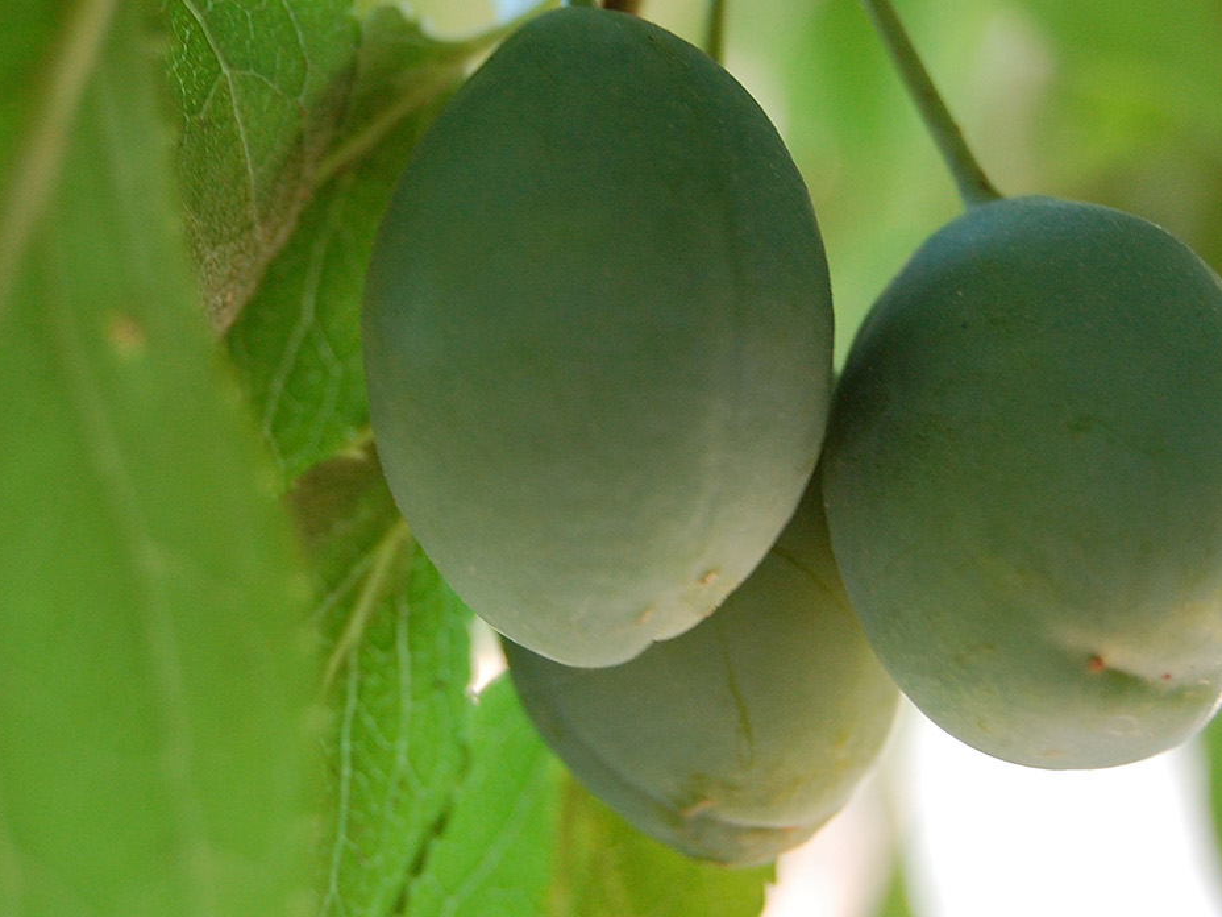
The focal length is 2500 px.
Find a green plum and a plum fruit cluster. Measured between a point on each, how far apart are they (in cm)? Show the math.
Green plum: at (597, 335), depth ≈ 11.6 cm
Plum fruit cluster: at (777, 492), depth ≈ 12.4 cm
Gap in the image plane ≈ 1.2 cm
Depth gap = 12.4 - 11.6 = 0.8 cm
Straight-line distance = √(gap in the image plane² + depth gap²) = √(1.2² + 0.8²) = 1.4 cm
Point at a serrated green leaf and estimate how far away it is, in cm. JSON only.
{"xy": [262, 74], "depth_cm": 14.0}
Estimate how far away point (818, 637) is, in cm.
14.0
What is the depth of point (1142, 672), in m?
0.12
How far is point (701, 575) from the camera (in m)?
0.12
